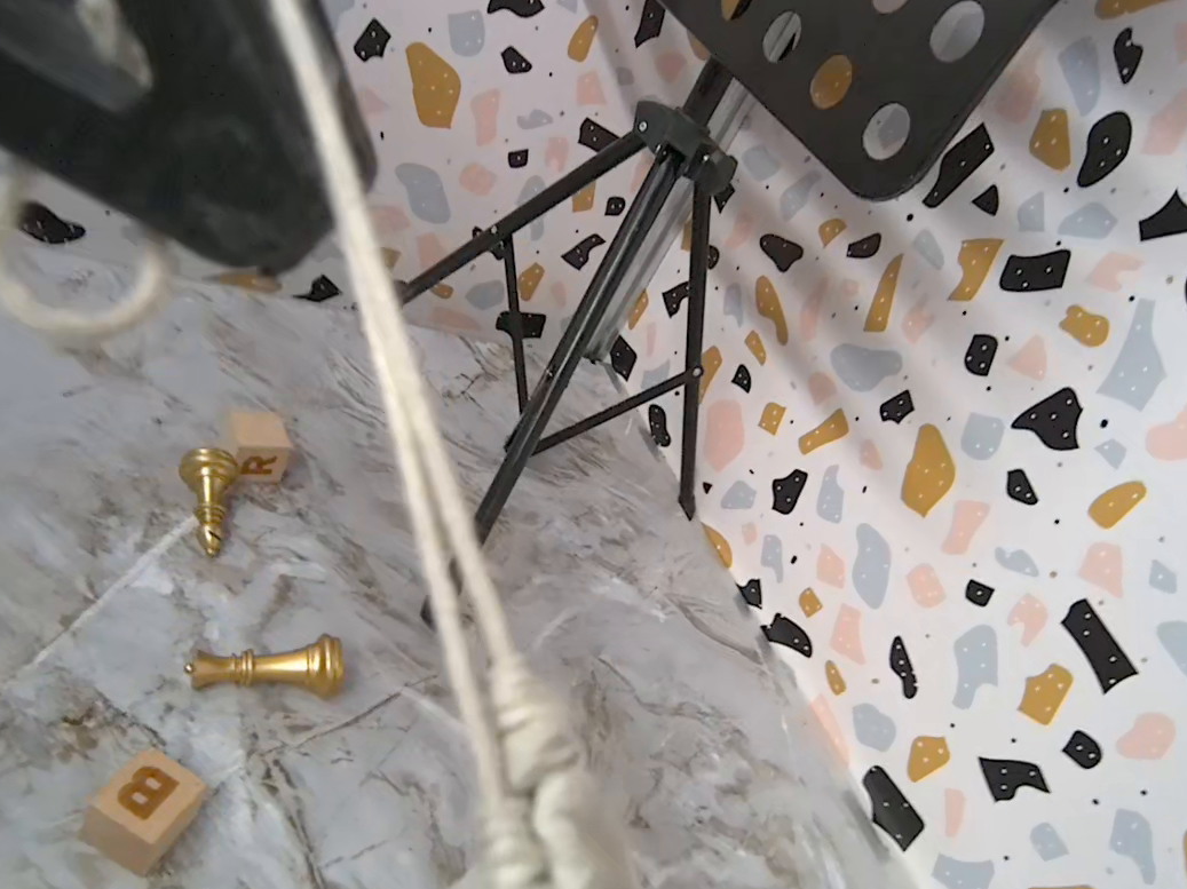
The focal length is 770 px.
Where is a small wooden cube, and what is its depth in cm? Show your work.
Position in the image: (144, 804)
Edge pixels: (109, 781), (177, 837)
Apparent span = √((177 − 109)² + (837 − 781)²) = 88 px
True span ≈ 3.3 cm
Depth = focal length × true span ÷ apparent span = 770 × 3.3 ÷ 88 = 28.9 cm
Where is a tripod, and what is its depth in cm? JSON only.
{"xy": [671, 133], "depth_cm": 46.9}
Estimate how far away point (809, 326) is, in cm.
65.3
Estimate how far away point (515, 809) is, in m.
0.087
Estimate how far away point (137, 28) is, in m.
0.065
